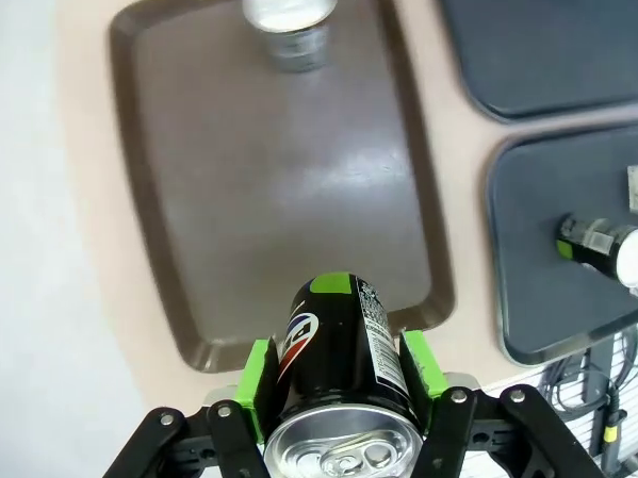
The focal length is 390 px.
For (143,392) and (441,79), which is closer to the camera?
(441,79)

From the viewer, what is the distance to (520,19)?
0.323 meters

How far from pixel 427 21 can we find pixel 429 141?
12.4 cm

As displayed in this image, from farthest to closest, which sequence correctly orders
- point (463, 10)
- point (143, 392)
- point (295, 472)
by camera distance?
1. point (143, 392)
2. point (463, 10)
3. point (295, 472)

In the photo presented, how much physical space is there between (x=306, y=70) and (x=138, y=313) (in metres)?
0.312

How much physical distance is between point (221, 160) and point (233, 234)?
74 millimetres

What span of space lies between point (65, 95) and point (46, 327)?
0.293m

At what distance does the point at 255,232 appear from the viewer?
0.373m

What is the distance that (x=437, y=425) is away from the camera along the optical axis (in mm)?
91

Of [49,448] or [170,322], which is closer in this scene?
[170,322]

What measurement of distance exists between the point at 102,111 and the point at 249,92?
16.4 cm

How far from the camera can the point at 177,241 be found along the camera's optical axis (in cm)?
37.6

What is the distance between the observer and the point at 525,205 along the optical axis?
362 mm

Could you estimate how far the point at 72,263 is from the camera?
387mm

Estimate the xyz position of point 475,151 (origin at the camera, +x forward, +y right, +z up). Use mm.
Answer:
(355, 155, 86)

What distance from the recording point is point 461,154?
0.356 m

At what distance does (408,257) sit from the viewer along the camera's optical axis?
14.71 inches

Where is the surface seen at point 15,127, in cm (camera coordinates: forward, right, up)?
(35.5, -37.3, 13.7)

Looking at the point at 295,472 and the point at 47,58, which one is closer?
the point at 295,472

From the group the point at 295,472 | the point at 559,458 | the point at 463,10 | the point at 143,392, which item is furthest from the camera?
the point at 143,392

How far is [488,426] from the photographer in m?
0.094

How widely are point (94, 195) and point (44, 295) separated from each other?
0.160 meters

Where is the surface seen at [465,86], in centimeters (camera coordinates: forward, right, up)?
(34.0, 14.4, 14.9)
